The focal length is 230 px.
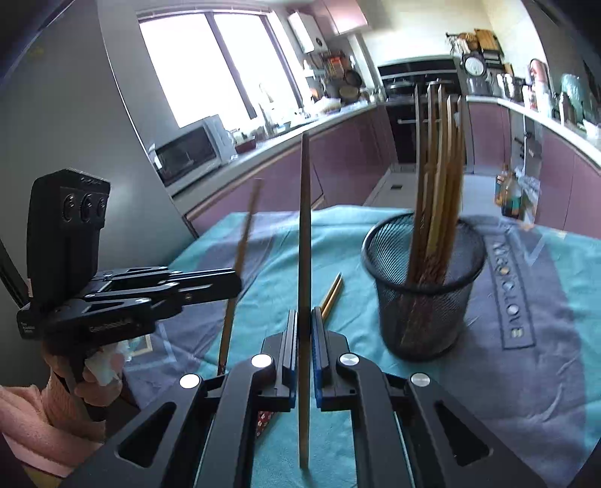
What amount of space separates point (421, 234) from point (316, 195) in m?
1.06

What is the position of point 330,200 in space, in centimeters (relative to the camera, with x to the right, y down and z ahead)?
(16.0, -34.9, 129.4)

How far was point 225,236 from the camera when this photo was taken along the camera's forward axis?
49.1 cm

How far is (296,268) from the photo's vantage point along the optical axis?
12.50 inches

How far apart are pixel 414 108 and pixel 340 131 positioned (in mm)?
1010

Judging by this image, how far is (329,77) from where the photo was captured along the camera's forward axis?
1928 millimetres

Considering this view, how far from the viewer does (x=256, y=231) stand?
1.472 feet

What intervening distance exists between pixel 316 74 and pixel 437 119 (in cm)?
237.9

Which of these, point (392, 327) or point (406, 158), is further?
point (406, 158)

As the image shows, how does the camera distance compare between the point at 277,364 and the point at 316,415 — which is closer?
the point at 277,364

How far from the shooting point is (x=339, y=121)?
4.279 ft

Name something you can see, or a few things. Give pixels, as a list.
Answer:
- window (210, 67)
- mesh cup (424, 296)

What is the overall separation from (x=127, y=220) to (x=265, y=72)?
197.9 centimetres

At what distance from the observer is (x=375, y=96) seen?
1933mm

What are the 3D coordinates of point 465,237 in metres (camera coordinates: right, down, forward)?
(0.117, -0.017, 0.137)

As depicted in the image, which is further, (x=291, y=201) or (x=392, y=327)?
(x=291, y=201)

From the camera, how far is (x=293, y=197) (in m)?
1.03

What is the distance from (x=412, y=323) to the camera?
0.14m
